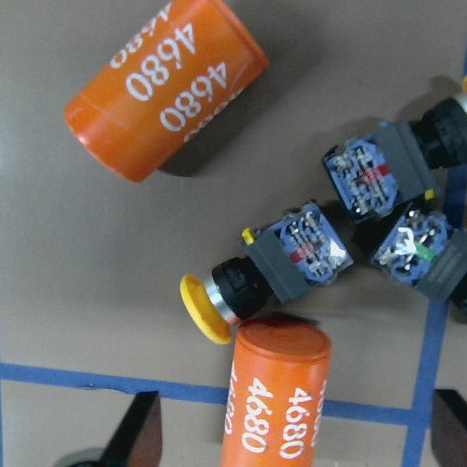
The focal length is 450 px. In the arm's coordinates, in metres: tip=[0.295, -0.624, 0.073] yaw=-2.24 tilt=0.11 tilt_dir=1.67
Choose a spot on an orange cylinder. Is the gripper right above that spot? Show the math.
Orange cylinder: pixel (276, 399)
Spot straight below the gripper: (299, 348)
Error right in the image ≈ -0.010 m
Error up in the image ≈ -0.021 m
Image right, in the arm's axes = (cos(yaw), sin(yaw)) = (cos(-2.24), sin(-2.24)) = (-0.620, -0.784)
Image up, in the arm's axes = (-sin(yaw), cos(yaw)) = (0.784, -0.620)
Move = error right * image right + error up * image up = -0.010 * (-0.620, -0.784) + (-0.021) * (0.784, -0.620) = (-0.010, 0.021) m
Target = tip + move = (0.295, -0.624) + (-0.010, 0.021) = (0.285, -0.603) m
Length of the move = sqrt((-0.010)^2 + 0.021^2) = 0.023 m
Lined up (within 0.02 m)? 0.023 >= 0.02, so no
